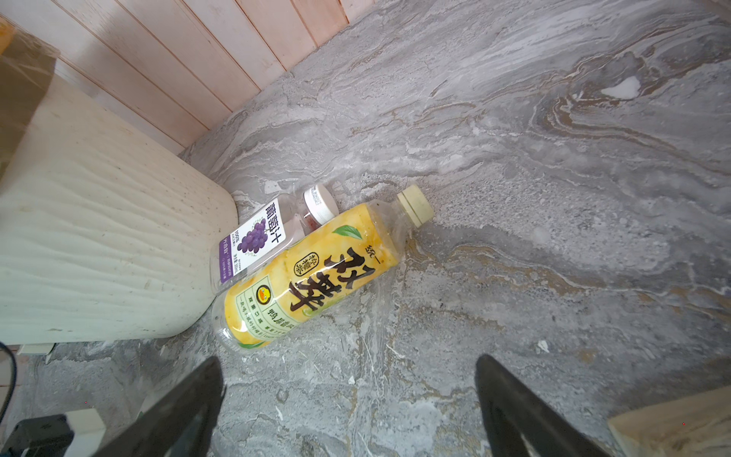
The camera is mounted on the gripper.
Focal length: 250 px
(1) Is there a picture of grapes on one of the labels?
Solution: Yes, one of the labels shows a bunch of purple grapes.
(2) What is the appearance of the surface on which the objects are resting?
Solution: The objects are resting on a gray, marble-patterned surface with brown veins.
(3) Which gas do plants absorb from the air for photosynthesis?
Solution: Carbon dioxide
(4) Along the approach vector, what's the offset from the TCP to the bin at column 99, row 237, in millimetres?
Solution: 131 mm
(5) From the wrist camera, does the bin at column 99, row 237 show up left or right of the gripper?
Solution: left
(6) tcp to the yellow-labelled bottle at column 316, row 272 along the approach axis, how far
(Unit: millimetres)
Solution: 101 mm
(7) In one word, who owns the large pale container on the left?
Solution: Unknown; the photo cannot show ownership.
